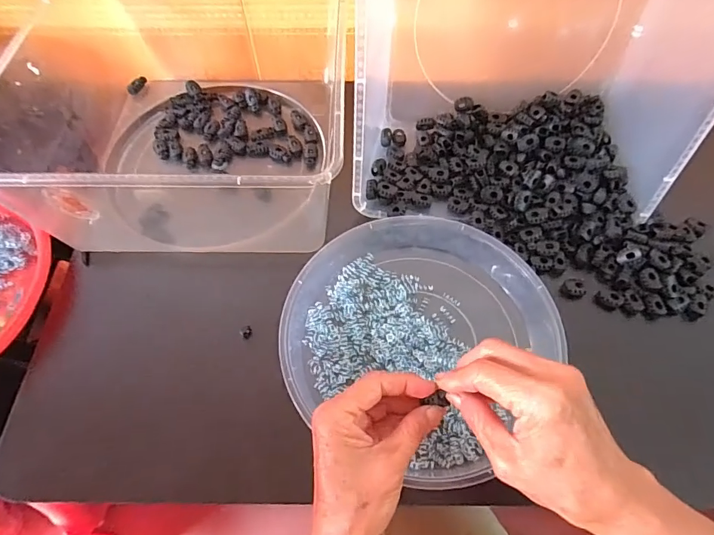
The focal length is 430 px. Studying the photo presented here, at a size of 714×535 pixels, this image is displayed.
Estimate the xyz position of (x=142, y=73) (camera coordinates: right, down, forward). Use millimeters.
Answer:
(-279, -253, 563)

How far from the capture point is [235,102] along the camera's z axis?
557 mm

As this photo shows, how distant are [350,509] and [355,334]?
6.51 inches

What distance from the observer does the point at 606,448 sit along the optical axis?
234 millimetres

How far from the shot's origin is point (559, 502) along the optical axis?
23.1 cm

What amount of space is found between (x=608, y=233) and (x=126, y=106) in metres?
0.578

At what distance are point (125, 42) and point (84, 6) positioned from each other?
5.3cm

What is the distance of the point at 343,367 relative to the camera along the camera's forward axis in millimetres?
381

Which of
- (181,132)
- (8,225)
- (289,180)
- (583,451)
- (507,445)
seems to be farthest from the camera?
(181,132)

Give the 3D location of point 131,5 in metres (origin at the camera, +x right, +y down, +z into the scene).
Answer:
(-0.261, -0.303, 0.500)

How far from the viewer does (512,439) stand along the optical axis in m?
0.247

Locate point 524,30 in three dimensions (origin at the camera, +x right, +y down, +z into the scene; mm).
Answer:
(180, -254, 464)

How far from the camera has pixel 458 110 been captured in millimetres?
510

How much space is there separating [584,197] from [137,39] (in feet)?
1.827

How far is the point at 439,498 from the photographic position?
0.354 m

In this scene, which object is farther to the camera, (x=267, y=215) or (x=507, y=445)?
(x=267, y=215)

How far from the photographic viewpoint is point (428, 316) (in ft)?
1.347

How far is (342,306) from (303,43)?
13.90 inches

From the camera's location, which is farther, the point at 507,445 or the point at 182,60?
the point at 182,60

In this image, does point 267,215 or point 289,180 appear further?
point 267,215

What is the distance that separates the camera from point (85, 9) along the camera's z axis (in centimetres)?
49.2

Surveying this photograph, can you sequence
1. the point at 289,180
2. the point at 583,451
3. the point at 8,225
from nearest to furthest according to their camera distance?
1. the point at 583,451
2. the point at 289,180
3. the point at 8,225

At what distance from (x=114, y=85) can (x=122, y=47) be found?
48 millimetres
